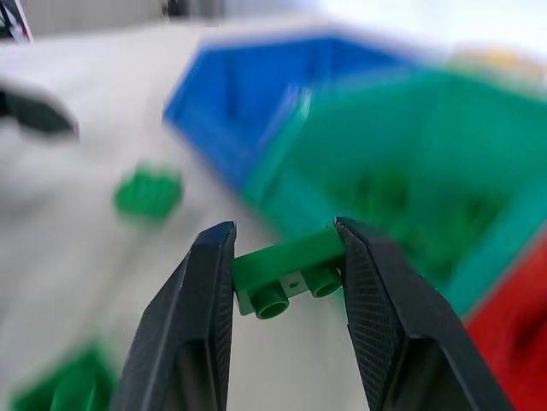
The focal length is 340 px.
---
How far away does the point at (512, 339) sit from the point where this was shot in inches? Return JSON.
{"result_in": 4.6}
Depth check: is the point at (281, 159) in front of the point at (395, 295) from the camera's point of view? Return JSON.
{"result": false}
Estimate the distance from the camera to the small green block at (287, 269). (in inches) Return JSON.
{"result_in": 3.4}
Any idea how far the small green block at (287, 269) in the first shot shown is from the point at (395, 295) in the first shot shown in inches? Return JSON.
{"result_in": 1.2}
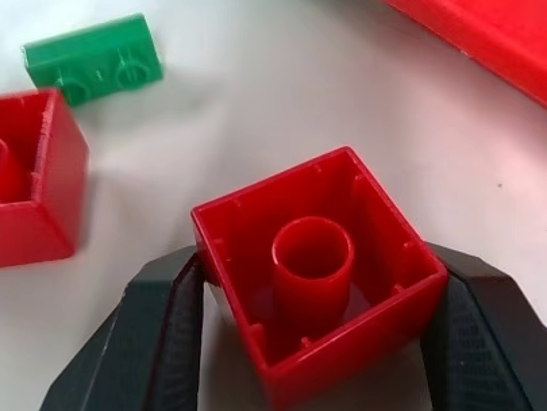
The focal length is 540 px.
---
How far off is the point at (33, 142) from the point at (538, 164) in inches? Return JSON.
{"result_in": 4.6}
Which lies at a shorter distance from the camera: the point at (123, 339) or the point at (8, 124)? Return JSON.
{"result": "point at (123, 339)"}
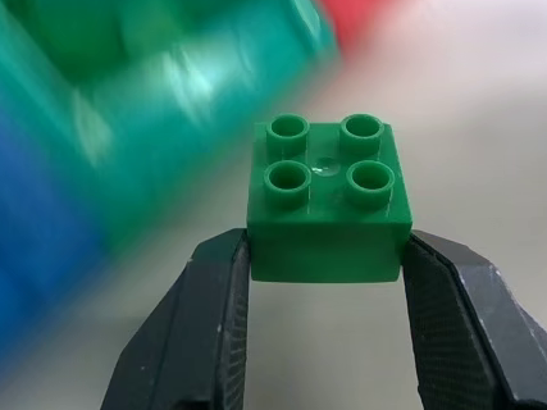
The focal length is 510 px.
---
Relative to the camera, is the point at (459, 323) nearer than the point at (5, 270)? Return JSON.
{"result": true}
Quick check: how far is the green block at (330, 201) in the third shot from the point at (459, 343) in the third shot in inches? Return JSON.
{"result_in": 1.6}
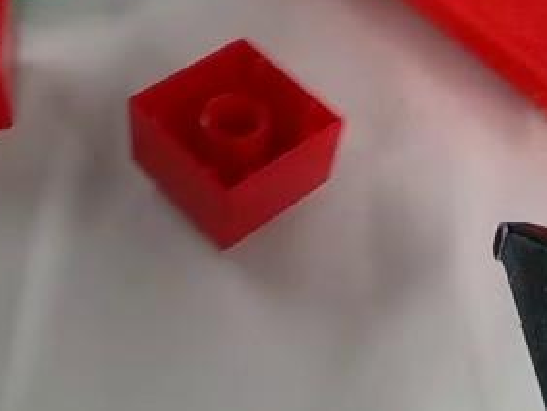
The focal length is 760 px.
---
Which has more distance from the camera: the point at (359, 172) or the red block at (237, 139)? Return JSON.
{"result": "point at (359, 172)"}
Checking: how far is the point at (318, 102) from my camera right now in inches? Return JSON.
{"result_in": 6.3}
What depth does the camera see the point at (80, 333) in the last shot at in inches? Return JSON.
{"result_in": 6.0}
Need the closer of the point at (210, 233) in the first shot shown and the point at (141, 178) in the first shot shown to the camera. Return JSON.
{"result": "point at (210, 233) in the first shot shown"}
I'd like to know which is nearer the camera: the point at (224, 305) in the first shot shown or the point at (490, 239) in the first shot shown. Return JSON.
{"result": "point at (224, 305) in the first shot shown"}
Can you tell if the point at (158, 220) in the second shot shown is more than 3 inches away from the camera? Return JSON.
{"result": true}
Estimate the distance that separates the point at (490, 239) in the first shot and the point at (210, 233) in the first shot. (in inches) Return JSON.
{"result_in": 4.2}
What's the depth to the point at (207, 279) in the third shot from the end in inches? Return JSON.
{"result_in": 3.6}
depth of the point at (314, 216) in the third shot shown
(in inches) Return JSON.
{"result_in": 3.8}
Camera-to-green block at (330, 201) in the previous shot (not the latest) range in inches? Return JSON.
{"result_in": 3.9}
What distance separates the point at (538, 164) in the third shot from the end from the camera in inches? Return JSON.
{"result_in": 5.0}
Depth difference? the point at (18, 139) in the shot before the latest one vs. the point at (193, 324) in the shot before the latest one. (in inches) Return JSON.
{"result_in": 1.3}
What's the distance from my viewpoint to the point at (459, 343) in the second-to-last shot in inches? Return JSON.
{"result_in": 2.7}
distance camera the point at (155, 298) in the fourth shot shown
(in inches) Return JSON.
{"result_in": 6.3}
